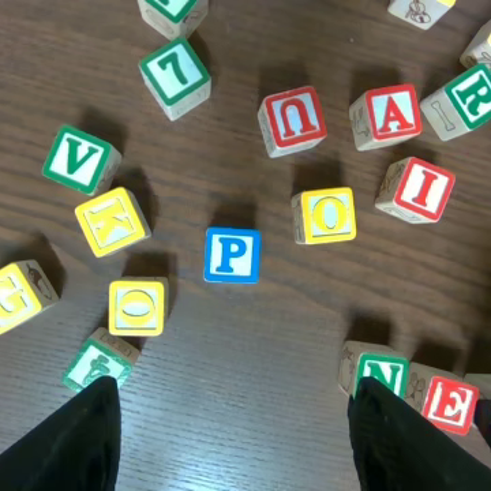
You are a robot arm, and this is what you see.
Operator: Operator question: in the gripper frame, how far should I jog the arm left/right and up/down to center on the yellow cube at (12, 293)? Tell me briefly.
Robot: Move 0.118m left and 0.056m down.
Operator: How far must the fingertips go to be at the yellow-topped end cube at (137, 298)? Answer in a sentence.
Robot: The separation between the fingertips and the yellow-topped end cube at (137, 298) measures 0.156m.
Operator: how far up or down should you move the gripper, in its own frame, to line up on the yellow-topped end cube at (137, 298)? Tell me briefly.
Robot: Shift 0.060m down.
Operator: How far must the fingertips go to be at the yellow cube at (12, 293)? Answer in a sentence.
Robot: The separation between the fingertips and the yellow cube at (12, 293) measures 0.185m.
